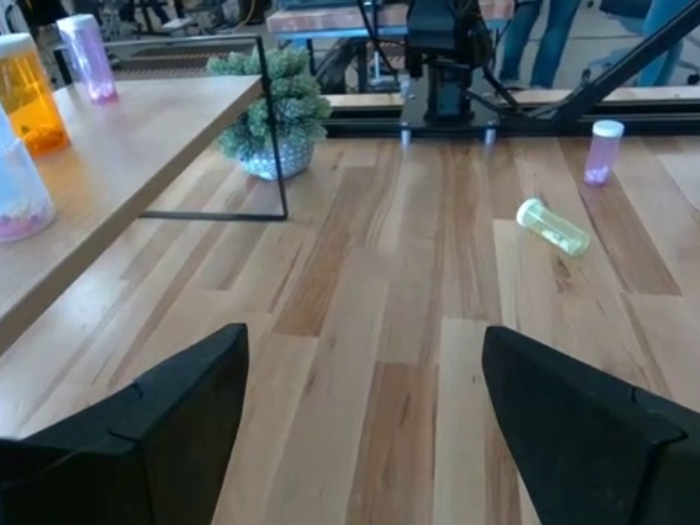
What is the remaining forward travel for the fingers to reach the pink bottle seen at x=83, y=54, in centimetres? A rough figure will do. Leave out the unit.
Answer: 30
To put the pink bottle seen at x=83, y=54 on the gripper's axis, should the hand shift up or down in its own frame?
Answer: up
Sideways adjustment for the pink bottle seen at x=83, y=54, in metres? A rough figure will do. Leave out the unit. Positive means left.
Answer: 0.21
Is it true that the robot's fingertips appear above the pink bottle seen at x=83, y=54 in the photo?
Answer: no
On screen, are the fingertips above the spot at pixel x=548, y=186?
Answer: no
